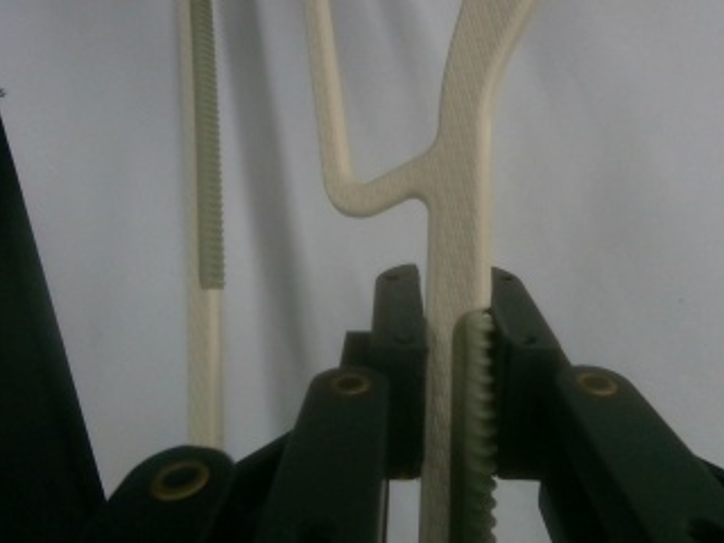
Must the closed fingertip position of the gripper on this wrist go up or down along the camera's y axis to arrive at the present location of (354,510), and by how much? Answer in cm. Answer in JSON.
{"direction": "down", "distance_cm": 1.7}

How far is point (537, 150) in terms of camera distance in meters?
0.18

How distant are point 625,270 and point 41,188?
199 mm

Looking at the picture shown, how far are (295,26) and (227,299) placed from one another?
0.10m

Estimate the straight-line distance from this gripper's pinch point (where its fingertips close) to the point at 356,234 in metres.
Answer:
0.06

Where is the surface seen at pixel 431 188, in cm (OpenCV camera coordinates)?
(1.3, -1.6, 9.4)

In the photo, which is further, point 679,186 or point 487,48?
point 679,186

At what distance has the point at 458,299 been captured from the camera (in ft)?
0.29

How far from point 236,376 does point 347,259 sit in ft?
0.17

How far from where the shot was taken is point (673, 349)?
0.16 meters

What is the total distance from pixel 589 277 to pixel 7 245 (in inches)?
7.55

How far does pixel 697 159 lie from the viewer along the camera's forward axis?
0.18 meters

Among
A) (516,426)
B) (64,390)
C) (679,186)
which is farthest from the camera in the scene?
(679,186)

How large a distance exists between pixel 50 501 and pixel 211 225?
9.3 centimetres

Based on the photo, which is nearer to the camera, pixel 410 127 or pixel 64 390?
pixel 64 390

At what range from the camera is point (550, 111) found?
0.590 feet

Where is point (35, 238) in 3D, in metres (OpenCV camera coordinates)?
(-0.103, -0.010, 0.163)

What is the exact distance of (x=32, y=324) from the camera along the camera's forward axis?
0.16 m

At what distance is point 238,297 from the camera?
0.16 meters

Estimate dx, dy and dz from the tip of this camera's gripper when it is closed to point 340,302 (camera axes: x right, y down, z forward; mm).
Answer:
(-24, 3, 52)

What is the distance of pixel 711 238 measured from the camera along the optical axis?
172mm

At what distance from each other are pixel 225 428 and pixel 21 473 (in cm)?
5.9

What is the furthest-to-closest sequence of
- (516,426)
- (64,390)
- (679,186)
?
(679,186)
(64,390)
(516,426)

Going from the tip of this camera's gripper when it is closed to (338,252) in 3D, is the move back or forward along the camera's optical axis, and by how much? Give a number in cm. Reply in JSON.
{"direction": "forward", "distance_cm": 5.5}

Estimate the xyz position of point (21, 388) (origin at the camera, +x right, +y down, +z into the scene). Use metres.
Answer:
(-0.102, 0.035, 0.154)

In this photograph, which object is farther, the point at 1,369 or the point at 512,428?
the point at 1,369

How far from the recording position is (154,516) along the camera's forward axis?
0.05 metres
